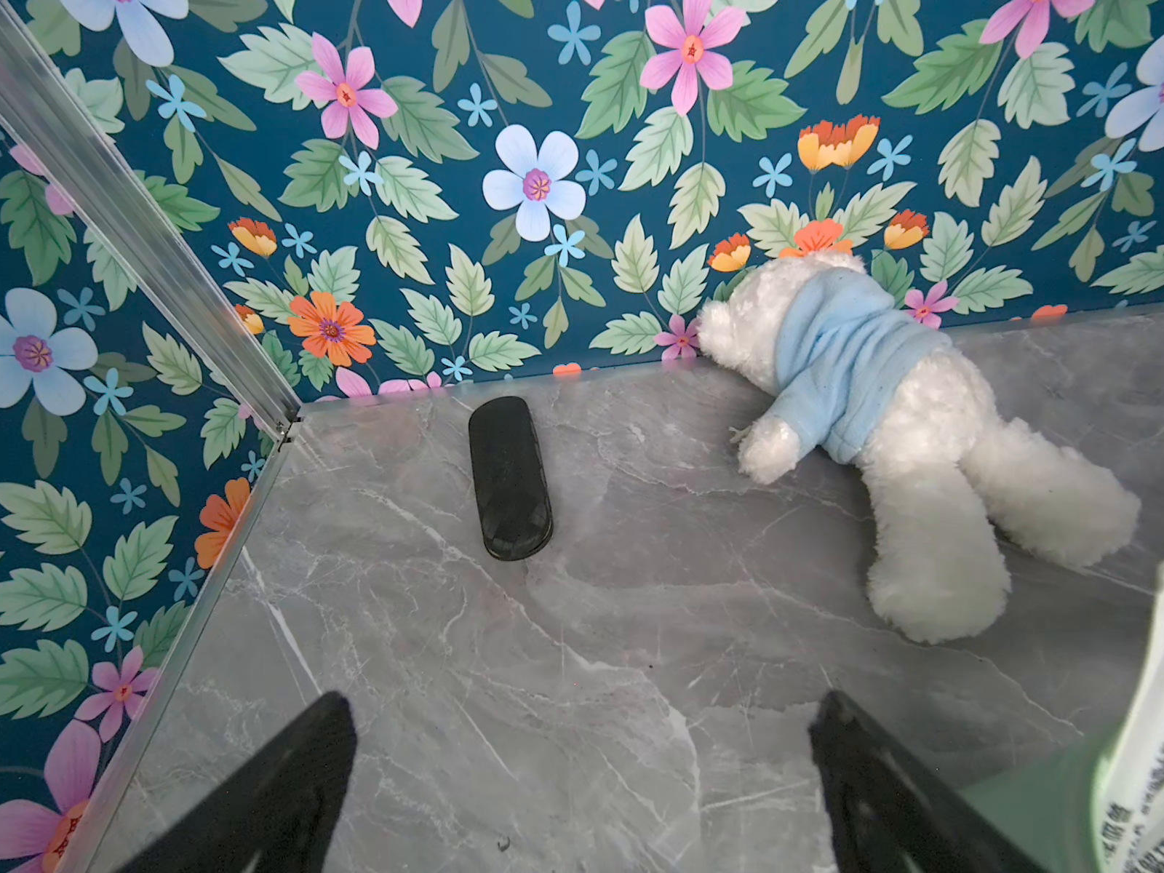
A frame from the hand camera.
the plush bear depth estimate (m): 0.335
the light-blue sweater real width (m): 0.117
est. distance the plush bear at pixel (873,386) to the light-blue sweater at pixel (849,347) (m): 0.033
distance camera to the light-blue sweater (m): 0.351
